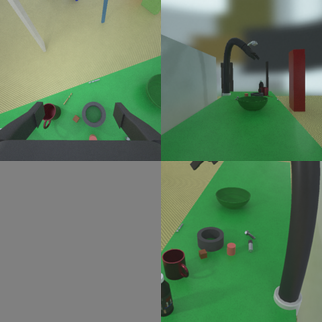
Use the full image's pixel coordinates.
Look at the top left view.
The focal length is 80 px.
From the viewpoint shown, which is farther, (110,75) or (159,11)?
(159,11)

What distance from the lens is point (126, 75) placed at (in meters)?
0.493

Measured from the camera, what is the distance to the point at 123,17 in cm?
176.4

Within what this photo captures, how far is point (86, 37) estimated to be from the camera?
163.3 centimetres

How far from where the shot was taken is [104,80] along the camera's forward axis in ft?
1.622

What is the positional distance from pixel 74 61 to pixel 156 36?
1.498 metres

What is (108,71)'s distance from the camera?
1.300 m

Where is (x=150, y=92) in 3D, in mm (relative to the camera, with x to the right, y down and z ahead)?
(366, 61, 439)

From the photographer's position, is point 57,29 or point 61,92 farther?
point 57,29

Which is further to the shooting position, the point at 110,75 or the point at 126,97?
the point at 110,75

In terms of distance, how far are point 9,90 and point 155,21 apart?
2.896 metres

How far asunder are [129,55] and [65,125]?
144.2cm

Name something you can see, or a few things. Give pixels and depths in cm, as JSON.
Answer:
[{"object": "mug", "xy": [50, 113], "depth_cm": 44.5}, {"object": "block", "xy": [76, 118], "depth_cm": 40.3}, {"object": "cylinder", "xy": [92, 137], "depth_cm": 35.5}]

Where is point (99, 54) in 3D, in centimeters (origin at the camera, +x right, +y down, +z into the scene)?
(31.8, -45.1, 144.5)

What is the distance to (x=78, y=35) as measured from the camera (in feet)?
5.505

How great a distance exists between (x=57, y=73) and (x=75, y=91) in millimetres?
968

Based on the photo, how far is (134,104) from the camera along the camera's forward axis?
0.426 metres

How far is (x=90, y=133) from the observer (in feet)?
1.297
